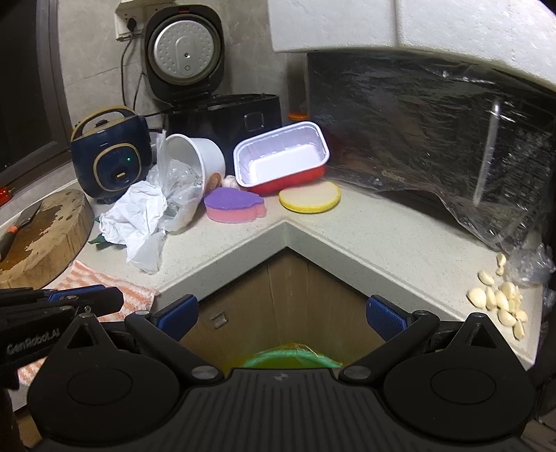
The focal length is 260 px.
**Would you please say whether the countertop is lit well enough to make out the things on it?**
Yes, the countertop is lit well enough to see the items on it clearly.

**Is the distance from the camera to the surface at [271, 147] greater than the distance to the surface at [373, 292]? Write 1 for yes and 0 for no.**
1

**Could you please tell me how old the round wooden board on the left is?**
I can't tell the board's age from the photo.

**whats closer to the camera the green-rimmed bin near [291, 355] or the surface at [81, 208]**
The closer one is the surface at [81, 208].

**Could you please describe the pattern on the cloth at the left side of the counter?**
Reddish stripes on a pale background

**what is distance of the point near [500, 298] to the camera**
The depth is 232 mm.

